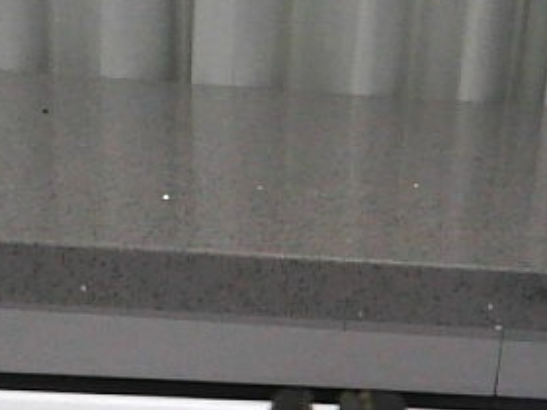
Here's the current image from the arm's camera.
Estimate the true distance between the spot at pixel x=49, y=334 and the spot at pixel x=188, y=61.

I get 55.7 centimeters.

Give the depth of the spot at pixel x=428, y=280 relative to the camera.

It's 56.7 centimeters away.

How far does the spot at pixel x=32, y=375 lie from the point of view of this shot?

Roughly 60.9 centimeters.

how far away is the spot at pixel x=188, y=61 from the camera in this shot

Roughly 110.0 centimeters from the viewpoint.

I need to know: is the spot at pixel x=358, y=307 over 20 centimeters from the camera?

Yep

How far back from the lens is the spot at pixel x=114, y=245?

It's about 57.8 centimeters away.

